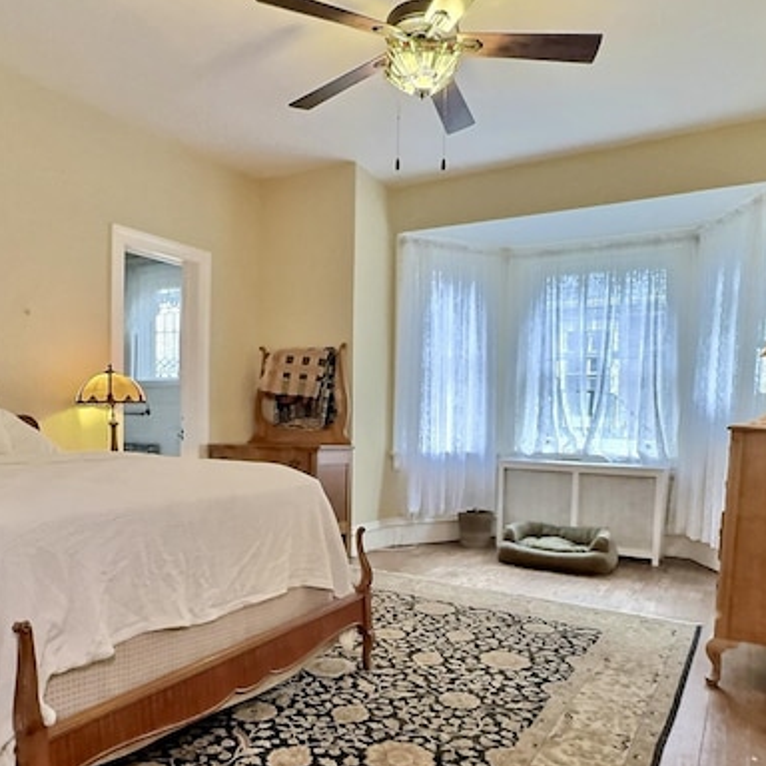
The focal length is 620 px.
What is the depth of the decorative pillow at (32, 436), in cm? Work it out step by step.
Edges: (1, 411), (59, 451)
Physical size ~ 34.2 cm
Apparent size = sqrt((59 - 1)**2 + (451 - 411)**2) = 70 px
Distance from the camera = focal length * physical size / apparent size = 620 * 34.2 / 70 = 302.9 cm
